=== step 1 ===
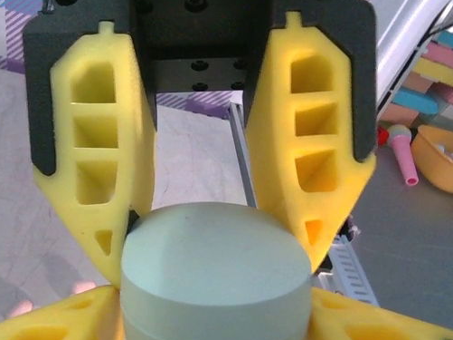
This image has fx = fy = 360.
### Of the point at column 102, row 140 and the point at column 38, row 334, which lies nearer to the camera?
point at column 38, row 334

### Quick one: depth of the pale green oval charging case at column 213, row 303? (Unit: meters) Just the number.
0.061

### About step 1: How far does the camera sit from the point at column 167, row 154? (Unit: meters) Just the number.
0.532

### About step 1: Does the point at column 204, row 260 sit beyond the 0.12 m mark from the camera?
No

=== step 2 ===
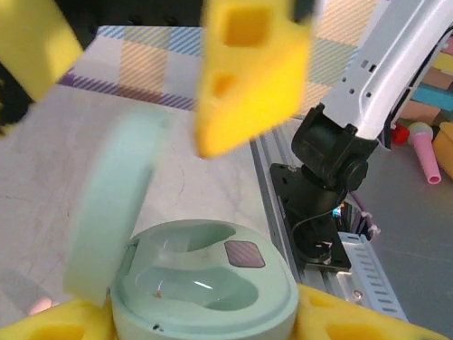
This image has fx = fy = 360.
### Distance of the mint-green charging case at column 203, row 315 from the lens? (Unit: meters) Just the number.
0.061

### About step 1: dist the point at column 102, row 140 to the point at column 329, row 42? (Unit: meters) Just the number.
0.061

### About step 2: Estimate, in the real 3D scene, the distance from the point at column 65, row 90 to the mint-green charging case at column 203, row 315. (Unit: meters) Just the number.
0.626

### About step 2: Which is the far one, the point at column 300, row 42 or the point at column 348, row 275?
point at column 348, row 275

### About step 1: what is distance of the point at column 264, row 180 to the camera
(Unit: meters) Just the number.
0.101

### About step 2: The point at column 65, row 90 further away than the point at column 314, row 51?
No

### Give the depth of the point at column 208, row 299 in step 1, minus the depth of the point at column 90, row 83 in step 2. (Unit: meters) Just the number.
-0.635

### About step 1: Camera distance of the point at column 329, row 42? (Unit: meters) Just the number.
0.086

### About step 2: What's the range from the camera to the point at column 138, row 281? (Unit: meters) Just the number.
0.071

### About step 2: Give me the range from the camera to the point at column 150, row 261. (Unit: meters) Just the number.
0.077

